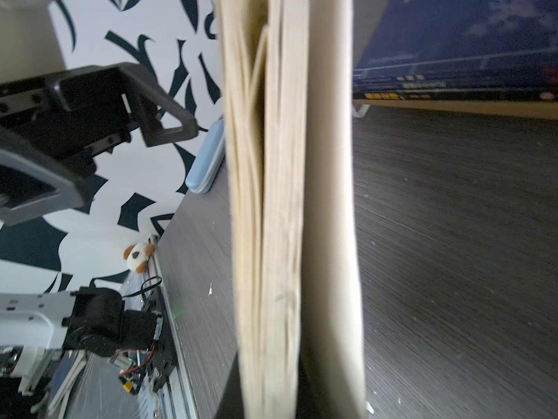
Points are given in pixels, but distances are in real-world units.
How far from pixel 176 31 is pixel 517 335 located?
0.749m

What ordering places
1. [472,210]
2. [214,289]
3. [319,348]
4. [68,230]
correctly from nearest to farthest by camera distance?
[319,348] → [472,210] → [214,289] → [68,230]

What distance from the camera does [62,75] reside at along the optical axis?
0.571 ft

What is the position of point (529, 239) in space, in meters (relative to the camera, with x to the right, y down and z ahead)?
(0.177, 0.019, 0.169)

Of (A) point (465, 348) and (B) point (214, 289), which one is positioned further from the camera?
(B) point (214, 289)

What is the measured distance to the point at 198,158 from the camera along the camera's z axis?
22.01 inches

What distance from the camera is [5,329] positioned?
305mm

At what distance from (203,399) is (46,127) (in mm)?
337

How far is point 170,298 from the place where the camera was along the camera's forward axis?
0.481 m

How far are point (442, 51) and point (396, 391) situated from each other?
0.844 feet

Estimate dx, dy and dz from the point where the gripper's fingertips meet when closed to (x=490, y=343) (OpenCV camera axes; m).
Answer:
(0.148, 0.034, 0.069)

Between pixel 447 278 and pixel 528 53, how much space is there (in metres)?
0.152

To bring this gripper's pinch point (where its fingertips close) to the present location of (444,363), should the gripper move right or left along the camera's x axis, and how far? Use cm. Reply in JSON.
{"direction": "right", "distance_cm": 12.5}

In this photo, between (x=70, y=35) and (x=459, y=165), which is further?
(x=70, y=35)

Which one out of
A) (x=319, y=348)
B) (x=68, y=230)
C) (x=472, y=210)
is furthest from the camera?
(x=68, y=230)

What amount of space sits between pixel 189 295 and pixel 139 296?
0.754 feet

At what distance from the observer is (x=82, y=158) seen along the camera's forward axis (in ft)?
0.624

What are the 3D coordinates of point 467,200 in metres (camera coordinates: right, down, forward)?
(0.161, -0.007, 0.203)

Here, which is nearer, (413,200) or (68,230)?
(413,200)

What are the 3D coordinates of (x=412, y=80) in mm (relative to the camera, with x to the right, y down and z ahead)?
(119, -108, 212)

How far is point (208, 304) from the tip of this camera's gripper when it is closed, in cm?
33.0

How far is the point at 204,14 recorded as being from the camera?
1.920ft

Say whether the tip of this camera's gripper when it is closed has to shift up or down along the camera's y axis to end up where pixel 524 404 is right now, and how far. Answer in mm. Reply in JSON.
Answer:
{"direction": "down", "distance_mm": 58}

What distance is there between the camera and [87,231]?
61.5 centimetres

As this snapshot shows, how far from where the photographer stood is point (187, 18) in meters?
0.569

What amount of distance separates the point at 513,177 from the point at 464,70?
0.088 metres

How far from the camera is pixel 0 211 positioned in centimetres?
14.6
